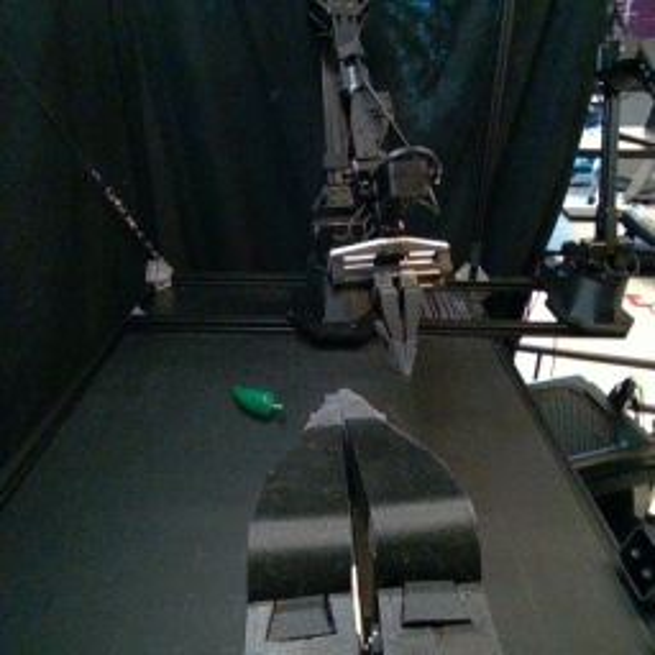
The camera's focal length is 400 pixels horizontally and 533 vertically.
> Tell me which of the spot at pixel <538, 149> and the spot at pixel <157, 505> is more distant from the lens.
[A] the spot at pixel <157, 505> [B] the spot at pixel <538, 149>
B
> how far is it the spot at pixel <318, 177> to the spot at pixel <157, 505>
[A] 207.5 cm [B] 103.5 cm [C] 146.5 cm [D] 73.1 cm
D
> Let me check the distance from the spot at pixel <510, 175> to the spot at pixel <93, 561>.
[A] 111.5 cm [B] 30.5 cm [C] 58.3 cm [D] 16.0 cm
A
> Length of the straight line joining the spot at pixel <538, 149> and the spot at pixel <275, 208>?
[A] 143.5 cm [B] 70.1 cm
B
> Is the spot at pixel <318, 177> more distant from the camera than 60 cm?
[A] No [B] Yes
B
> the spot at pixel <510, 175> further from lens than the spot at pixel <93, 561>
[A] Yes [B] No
A
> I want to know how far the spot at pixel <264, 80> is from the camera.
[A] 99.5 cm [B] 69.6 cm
A
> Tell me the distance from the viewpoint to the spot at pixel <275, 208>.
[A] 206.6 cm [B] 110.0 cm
B
